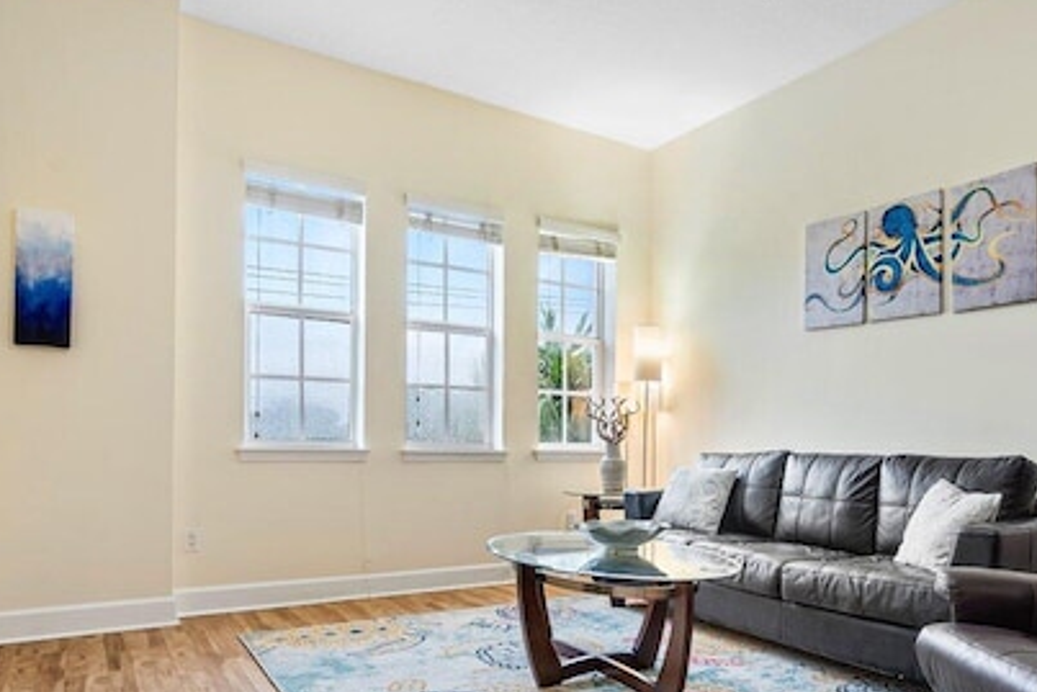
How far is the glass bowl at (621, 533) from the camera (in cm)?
290.2
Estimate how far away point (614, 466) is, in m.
5.148
